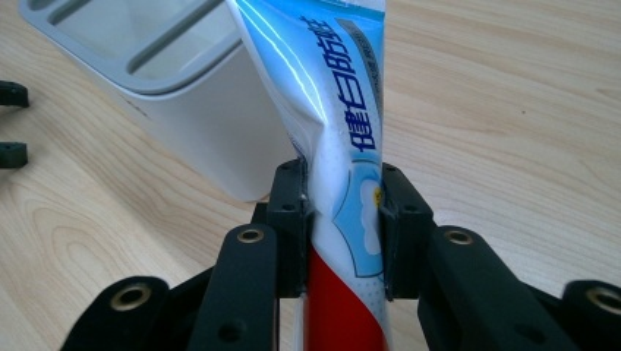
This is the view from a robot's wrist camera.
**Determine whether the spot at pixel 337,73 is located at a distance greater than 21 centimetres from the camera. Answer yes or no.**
no

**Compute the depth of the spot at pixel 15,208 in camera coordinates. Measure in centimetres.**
25.2 centimetres

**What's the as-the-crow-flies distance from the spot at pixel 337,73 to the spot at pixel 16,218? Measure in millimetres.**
292 millimetres

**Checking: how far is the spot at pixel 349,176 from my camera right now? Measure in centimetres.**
8.3 centimetres

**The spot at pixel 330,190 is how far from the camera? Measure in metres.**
0.082 metres

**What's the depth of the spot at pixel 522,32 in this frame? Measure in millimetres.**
252 millimetres

